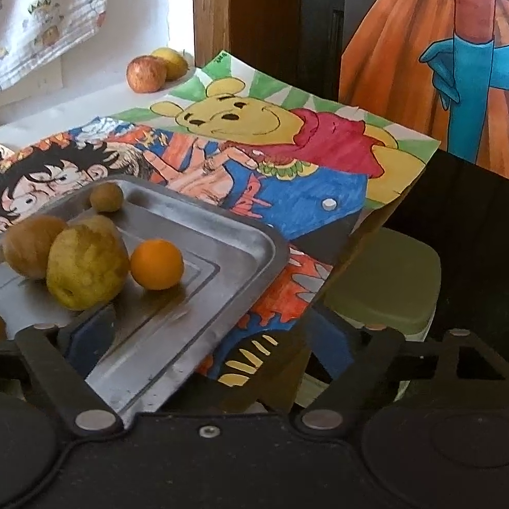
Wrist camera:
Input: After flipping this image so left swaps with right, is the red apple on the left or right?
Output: right
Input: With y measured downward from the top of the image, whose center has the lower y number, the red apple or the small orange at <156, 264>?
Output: the red apple
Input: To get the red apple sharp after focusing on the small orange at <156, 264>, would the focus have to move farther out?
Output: yes
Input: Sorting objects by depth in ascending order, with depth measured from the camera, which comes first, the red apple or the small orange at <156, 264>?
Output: the small orange
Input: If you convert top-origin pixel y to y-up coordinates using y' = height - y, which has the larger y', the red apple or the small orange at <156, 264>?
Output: the red apple
